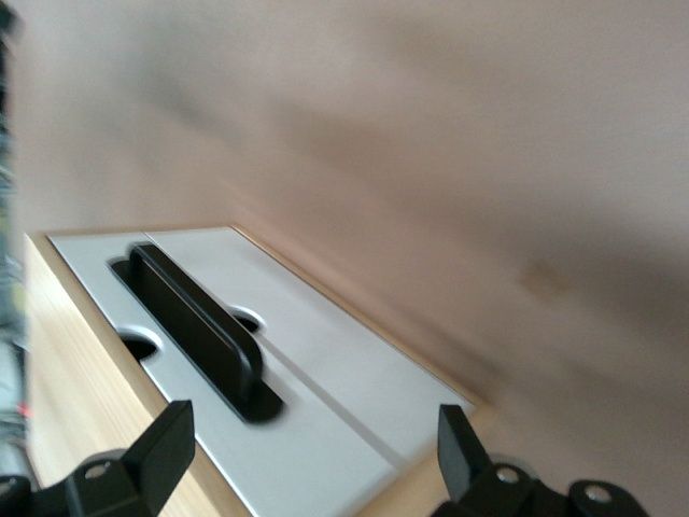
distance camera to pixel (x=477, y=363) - 31.3 centimeters.
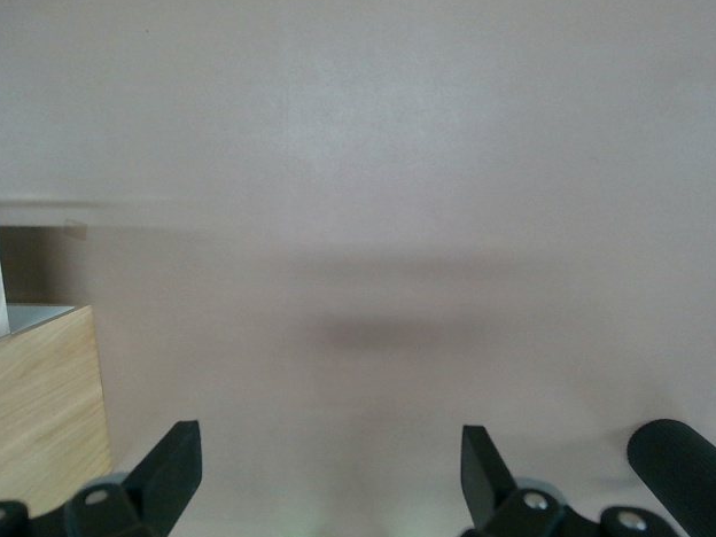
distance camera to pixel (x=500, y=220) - 54.2 centimeters.
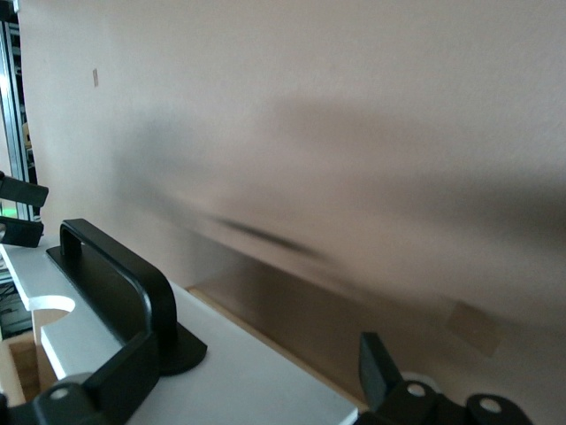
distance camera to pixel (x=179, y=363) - 15.8 centimeters.
